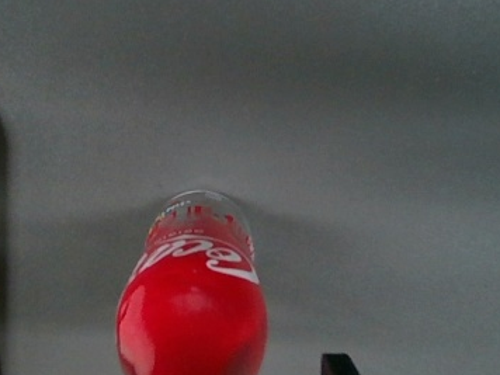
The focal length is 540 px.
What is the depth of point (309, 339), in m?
0.296
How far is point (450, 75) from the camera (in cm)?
26.9
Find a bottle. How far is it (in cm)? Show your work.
Position in the image: (190, 311)
Edge pixels: (119, 352), (262, 355)
Span in pixels = √((262 − 119)² + (355 − 352)²) = 143 px
Real span ≈ 4.3 cm
Distance = focal length × real span / span in pixels = 540 × 4.3 / 143 = 16.2 cm
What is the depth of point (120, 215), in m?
0.286
